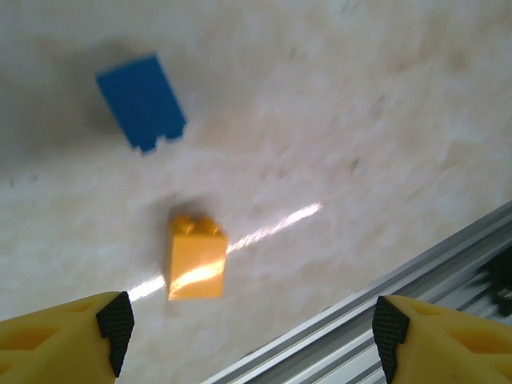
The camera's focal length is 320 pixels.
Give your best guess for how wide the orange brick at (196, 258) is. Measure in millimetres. 34 millimetres
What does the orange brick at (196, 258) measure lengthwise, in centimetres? 5.2 centimetres
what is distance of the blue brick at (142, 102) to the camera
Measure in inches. 6.1 inches
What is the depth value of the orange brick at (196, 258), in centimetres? 17.9 centimetres
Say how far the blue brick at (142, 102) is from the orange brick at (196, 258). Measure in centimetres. 8.8 centimetres
